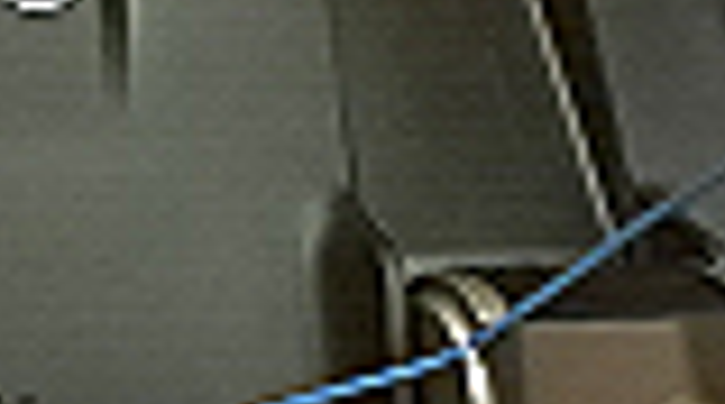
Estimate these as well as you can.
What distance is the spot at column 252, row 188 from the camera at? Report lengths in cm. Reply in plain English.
The distance from the camera to the spot at column 252, row 188 is 43.5 cm.

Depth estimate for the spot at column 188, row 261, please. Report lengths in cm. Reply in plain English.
The spot at column 188, row 261 is at a depth of 41.2 cm.

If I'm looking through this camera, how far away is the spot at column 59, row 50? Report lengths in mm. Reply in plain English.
From the lens, the spot at column 59, row 50 is about 417 mm away.

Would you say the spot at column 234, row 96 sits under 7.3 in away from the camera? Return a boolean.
false

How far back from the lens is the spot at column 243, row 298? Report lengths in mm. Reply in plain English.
From the lens, the spot at column 243, row 298 is about 416 mm away.

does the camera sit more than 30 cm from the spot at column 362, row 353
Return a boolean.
true

